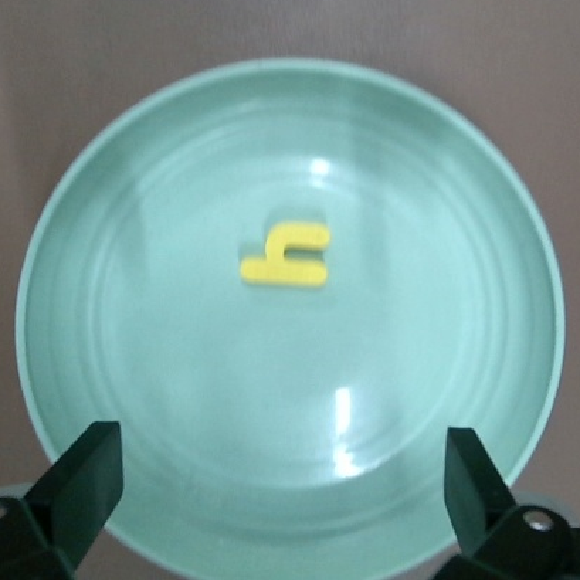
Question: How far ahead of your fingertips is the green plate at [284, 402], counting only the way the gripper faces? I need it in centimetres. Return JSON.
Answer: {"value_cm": 5.9}

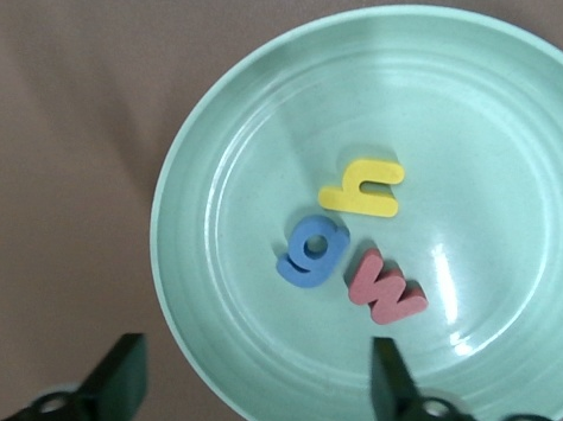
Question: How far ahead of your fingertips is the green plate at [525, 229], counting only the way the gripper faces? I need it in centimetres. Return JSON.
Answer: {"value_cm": 3.5}

